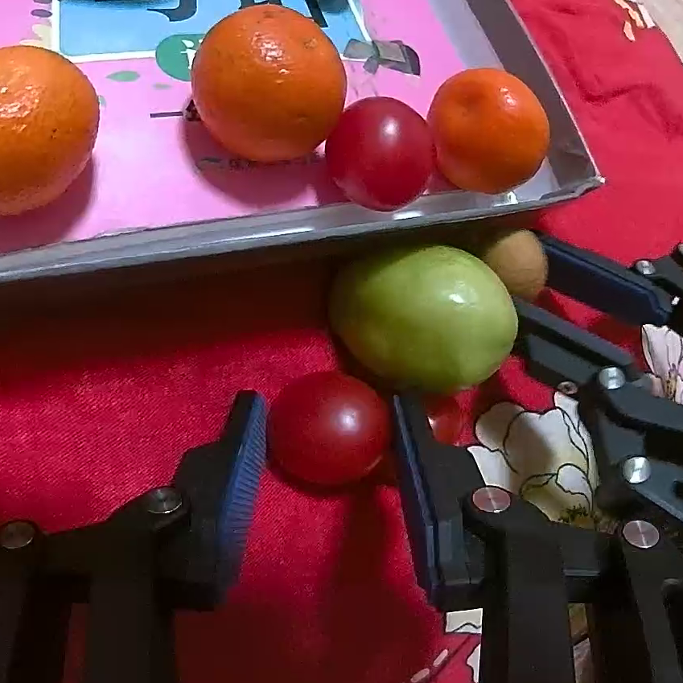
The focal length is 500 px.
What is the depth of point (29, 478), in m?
0.088
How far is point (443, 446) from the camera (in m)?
0.095
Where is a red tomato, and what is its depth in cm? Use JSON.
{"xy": [380, 158], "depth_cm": 12.4}
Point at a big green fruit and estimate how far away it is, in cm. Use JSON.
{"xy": [425, 318], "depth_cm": 11.7}
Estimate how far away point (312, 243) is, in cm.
10.4
